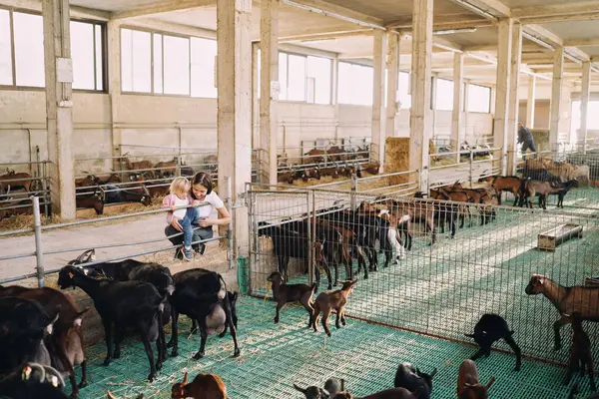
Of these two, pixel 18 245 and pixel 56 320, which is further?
pixel 18 245

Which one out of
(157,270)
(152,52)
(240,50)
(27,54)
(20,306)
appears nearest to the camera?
(20,306)

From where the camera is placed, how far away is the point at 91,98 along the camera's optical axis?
1611cm

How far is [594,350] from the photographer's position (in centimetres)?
574

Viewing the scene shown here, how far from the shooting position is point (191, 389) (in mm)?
4375

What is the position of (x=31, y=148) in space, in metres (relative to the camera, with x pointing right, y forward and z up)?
(-6.70, 14.59, 1.29)

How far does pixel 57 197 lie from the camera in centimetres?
1018

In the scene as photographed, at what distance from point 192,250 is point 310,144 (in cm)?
1824

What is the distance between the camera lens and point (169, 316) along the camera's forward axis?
566 centimetres

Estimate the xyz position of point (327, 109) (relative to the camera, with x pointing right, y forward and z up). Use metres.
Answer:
(1.27, 26.14, 4.05)

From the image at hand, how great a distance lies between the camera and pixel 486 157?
1011 inches

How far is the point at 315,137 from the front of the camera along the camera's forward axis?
2553 cm

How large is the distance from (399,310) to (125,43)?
43.8ft

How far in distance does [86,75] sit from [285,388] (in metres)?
13.5

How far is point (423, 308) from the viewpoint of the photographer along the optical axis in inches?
280

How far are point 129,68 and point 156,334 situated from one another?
536 inches

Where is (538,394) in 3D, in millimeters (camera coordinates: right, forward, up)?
(2026, 4945, -1654)

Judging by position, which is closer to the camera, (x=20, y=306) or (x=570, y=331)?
(x=20, y=306)

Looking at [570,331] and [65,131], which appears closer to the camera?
[570,331]

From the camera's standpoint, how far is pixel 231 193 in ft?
25.2

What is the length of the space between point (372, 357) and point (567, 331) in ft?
7.39

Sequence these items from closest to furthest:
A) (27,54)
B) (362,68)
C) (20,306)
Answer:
1. (20,306)
2. (27,54)
3. (362,68)

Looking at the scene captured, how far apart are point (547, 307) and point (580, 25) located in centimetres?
1518
